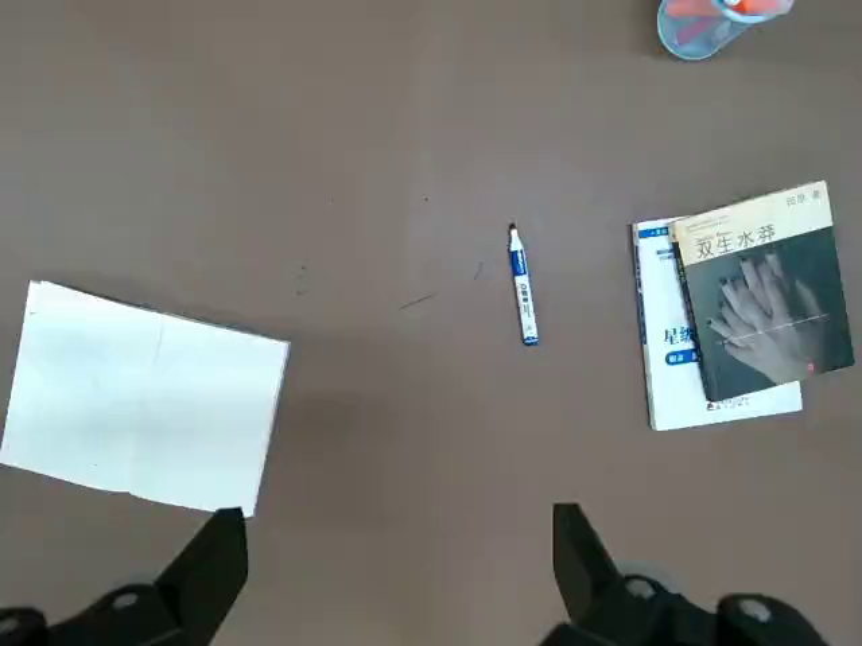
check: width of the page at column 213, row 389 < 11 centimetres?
No.
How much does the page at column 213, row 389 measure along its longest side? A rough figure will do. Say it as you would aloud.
Twenty-one centimetres.
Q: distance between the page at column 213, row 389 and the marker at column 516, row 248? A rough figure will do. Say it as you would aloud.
Thirty-seven centimetres.
